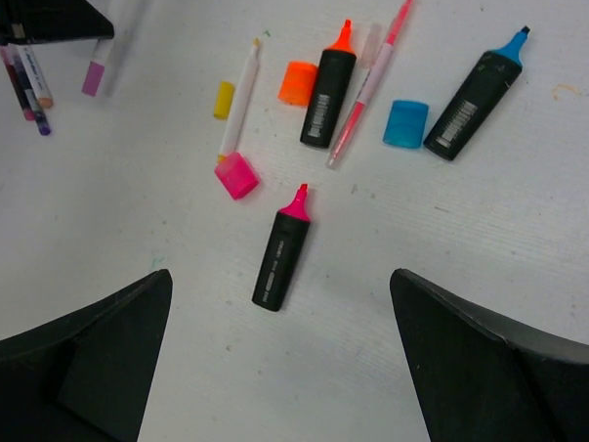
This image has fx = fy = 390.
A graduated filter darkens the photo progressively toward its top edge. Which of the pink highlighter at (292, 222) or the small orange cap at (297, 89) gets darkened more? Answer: the small orange cap
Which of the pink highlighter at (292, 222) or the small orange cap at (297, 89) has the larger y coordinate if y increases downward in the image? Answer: the pink highlighter
